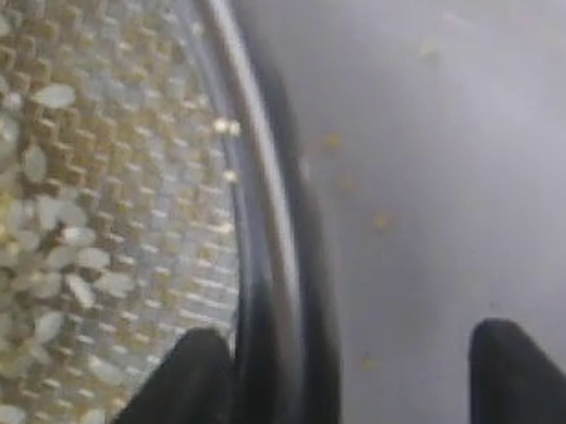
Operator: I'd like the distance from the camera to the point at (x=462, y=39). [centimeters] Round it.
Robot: 13 centimetres
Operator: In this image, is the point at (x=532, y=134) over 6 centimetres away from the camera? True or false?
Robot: True
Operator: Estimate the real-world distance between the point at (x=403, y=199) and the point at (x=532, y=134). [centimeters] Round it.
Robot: 2 centimetres
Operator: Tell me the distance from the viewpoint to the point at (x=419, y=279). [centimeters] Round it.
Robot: 14 centimetres
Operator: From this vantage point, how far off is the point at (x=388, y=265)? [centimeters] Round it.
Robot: 14 centimetres
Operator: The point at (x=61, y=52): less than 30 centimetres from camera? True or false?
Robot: True
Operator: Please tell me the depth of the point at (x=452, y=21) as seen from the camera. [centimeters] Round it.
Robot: 13 centimetres
